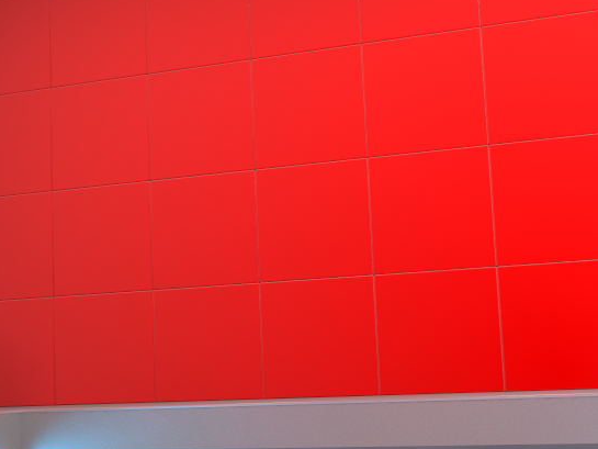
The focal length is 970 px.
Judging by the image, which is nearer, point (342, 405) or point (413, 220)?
point (342, 405)

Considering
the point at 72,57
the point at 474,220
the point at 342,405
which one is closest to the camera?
the point at 342,405

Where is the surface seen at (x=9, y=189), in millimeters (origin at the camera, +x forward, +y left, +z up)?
(4594, 1386, 169)

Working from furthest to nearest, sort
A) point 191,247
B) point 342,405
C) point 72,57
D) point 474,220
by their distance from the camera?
point 72,57 > point 191,247 > point 474,220 > point 342,405

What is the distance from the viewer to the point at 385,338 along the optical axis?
403cm

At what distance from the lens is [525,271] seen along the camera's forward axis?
12.9 ft

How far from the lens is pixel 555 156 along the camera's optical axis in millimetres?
3967

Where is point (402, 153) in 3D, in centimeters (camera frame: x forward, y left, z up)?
(413, -43, 30)

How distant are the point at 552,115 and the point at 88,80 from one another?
6.89 ft

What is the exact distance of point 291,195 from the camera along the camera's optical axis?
4.23 meters

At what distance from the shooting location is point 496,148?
403cm

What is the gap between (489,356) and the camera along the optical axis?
392cm

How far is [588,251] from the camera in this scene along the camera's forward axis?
388 centimetres

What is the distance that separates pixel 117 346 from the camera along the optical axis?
433 cm

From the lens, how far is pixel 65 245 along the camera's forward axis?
14.7 feet

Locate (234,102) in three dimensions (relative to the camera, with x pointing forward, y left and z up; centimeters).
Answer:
(435, 29, 54)

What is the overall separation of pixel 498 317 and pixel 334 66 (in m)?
1.28

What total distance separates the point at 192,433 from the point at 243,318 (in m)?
0.91

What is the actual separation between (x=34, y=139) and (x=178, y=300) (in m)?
1.08

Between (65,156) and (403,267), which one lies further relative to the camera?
(65,156)

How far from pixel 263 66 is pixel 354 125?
504 millimetres

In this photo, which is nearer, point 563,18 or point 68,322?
point 563,18

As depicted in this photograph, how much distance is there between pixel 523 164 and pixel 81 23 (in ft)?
7.07
